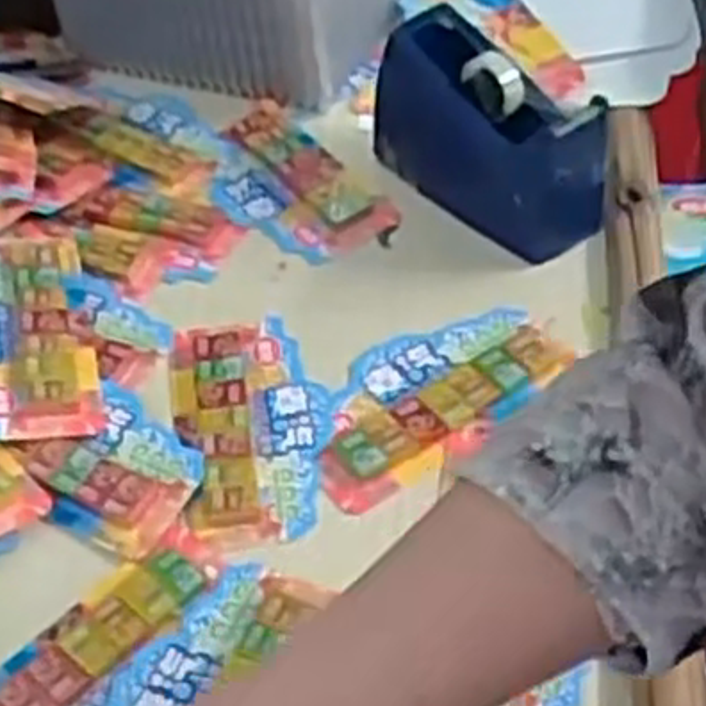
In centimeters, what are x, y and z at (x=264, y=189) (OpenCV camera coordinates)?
(-5.3, -9.6, 71.8)

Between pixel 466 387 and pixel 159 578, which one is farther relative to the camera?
pixel 466 387

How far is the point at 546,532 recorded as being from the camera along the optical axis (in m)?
0.328

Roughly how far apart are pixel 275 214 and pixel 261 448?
172 mm

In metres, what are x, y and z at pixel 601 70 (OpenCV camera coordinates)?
(0.144, -0.165, 0.734)

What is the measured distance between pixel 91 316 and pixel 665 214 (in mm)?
322

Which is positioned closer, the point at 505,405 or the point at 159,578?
the point at 159,578

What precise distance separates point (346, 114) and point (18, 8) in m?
0.290

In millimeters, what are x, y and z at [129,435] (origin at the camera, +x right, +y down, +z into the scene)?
(-112, 41, 589)

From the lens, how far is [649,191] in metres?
0.673

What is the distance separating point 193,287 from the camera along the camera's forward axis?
0.670 metres

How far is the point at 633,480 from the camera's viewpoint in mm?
330

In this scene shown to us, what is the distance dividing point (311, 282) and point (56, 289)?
5.54 inches

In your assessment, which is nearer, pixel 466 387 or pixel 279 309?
pixel 466 387

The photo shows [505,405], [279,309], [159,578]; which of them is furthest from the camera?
[279,309]

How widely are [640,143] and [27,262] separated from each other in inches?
13.97

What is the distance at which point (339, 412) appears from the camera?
601mm

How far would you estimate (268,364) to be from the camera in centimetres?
62.5

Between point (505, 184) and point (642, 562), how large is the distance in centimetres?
34.5

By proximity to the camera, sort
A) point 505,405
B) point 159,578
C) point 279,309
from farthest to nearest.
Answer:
point 279,309 > point 505,405 > point 159,578

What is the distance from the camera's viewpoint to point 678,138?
0.940 m

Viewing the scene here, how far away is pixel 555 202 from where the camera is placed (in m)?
0.644

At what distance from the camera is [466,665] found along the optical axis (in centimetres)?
31.6
